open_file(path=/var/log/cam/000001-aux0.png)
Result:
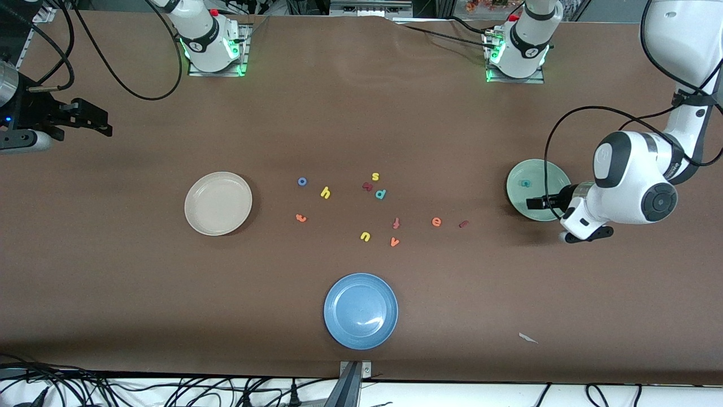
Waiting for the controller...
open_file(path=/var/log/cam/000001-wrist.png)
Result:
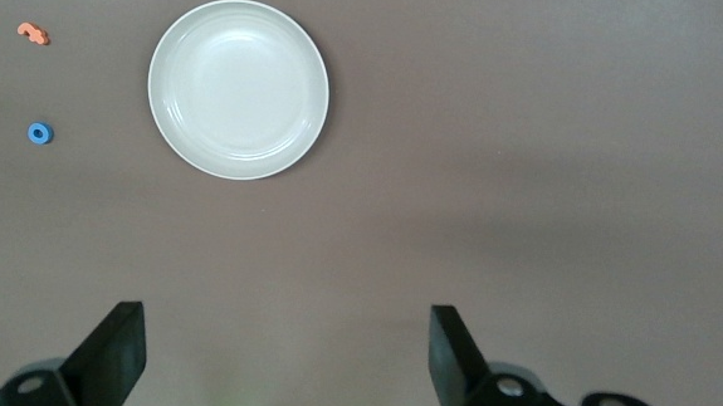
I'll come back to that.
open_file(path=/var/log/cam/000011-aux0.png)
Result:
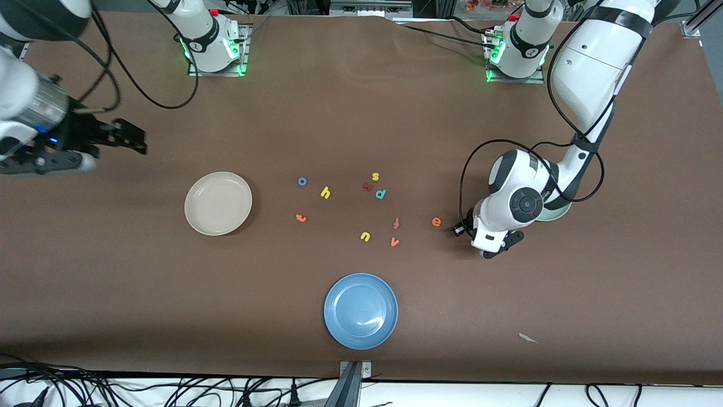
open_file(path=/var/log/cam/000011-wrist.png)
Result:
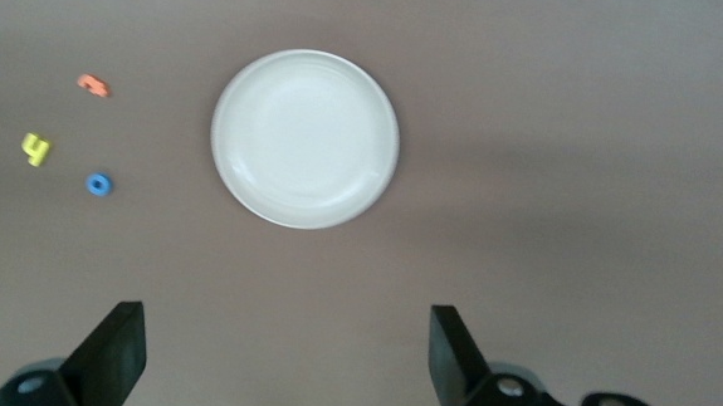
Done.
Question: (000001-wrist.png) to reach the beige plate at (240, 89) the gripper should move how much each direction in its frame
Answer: 3.1 in to the left, then 2.7 in up, then 15.6 in forward.

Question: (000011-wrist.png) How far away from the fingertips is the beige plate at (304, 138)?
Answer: Around 15.2 in.

